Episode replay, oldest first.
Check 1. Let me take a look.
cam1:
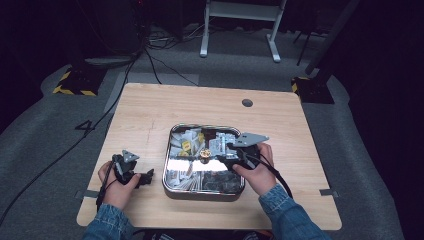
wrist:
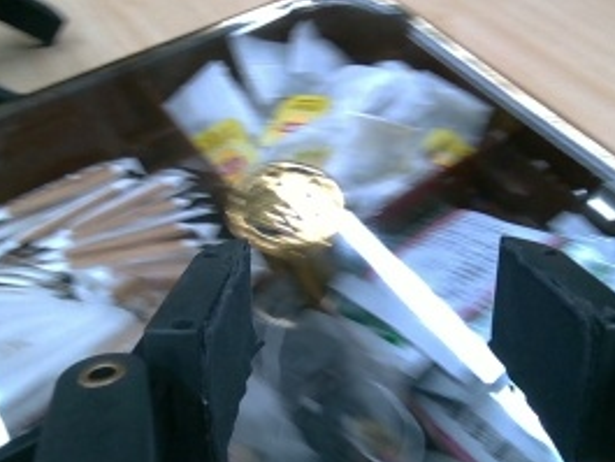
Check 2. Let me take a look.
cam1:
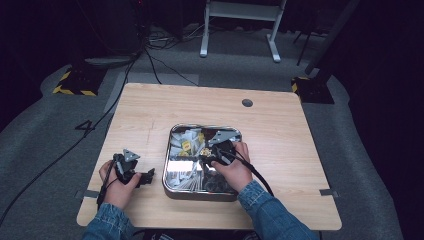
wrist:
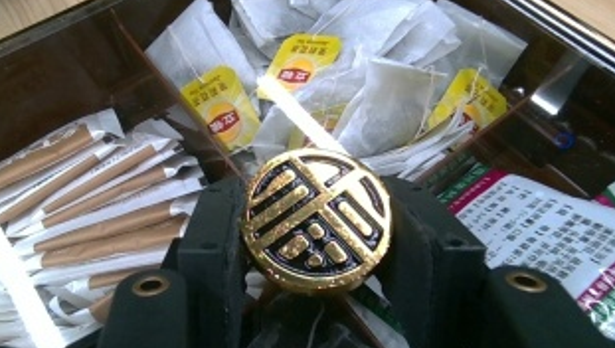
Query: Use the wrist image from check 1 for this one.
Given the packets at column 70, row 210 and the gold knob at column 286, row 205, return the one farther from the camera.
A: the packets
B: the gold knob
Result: A
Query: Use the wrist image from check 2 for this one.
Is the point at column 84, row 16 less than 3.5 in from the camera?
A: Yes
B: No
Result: B
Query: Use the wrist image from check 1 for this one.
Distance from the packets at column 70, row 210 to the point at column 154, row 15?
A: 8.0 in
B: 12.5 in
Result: A
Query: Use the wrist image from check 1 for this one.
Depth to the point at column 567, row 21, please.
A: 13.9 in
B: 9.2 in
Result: A
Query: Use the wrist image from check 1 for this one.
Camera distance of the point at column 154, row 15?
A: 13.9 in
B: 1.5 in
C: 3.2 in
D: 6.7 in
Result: A
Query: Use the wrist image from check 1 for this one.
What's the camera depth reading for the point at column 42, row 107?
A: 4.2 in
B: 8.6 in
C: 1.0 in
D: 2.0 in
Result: B
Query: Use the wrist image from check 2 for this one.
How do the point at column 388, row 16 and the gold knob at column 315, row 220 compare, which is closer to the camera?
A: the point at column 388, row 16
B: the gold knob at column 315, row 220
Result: B
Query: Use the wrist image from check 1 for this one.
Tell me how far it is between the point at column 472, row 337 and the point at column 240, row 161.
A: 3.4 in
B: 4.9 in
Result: B
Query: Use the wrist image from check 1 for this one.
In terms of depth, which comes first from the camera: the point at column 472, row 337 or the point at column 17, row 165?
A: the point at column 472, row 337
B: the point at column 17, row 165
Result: A
